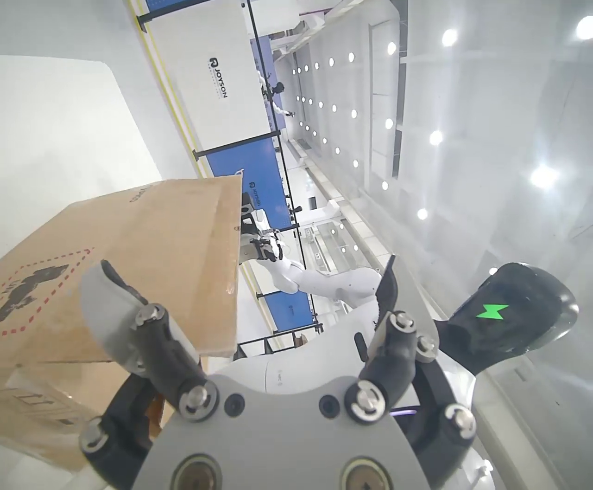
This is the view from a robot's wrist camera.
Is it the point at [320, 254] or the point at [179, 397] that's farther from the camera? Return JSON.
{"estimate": "point at [320, 254]"}
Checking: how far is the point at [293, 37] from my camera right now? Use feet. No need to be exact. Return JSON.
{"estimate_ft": 19}
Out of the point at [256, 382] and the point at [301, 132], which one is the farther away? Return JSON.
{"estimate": "point at [301, 132]"}
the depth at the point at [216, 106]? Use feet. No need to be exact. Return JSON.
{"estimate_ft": 8}
